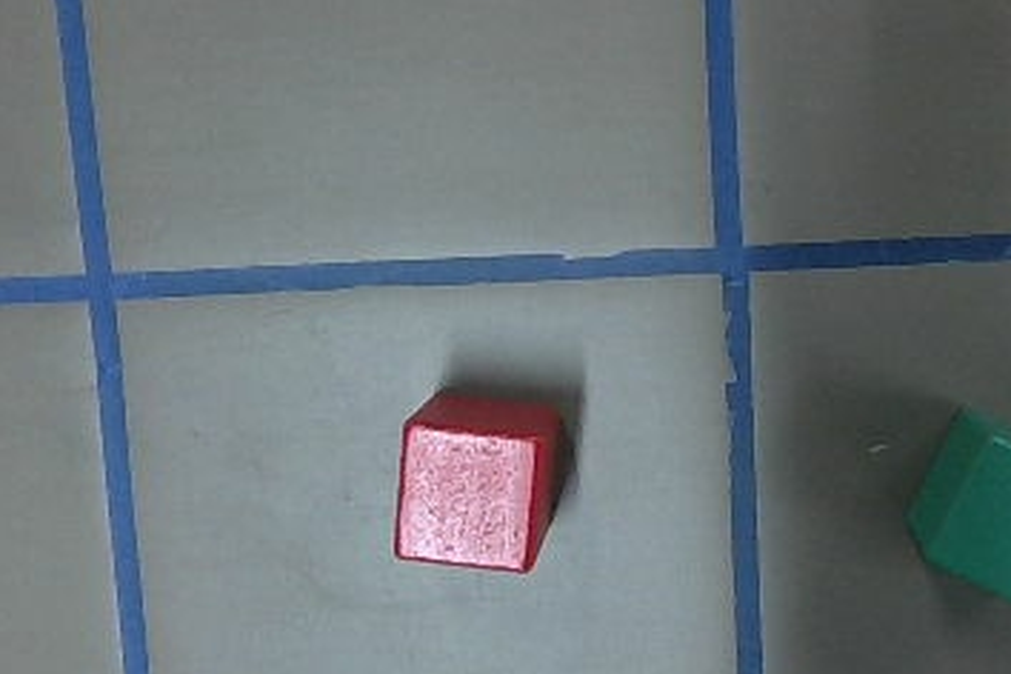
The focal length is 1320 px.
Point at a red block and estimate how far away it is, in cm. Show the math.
Position in the image: (478, 458)
Endpoints: (468, 566), (488, 402)
Apparent size = √((488 - 468)² + (566 - 402)²) = 165 px
Physical size ≈ 6.0 cm
Distance = focal length × physical size / apparent size = 1320 × 6.0 / 165 = 48.0 cm
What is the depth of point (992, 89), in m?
0.483
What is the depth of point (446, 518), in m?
0.459
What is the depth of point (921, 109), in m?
0.484
